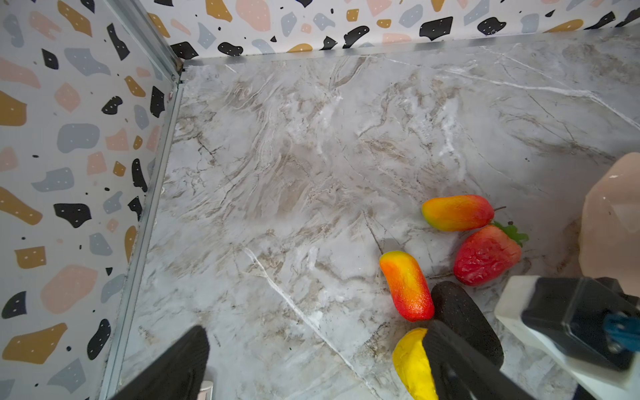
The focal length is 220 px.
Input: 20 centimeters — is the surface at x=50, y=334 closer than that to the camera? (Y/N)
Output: N
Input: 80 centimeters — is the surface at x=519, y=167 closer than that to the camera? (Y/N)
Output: Y
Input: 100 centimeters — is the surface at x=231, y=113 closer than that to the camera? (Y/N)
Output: Y
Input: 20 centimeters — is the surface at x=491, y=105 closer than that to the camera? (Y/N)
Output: N
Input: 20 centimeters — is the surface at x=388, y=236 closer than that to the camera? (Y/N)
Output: N
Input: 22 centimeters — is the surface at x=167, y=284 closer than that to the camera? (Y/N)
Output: N
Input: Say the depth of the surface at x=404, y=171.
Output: The surface at x=404, y=171 appears at a camera distance of 34.1 centimeters.
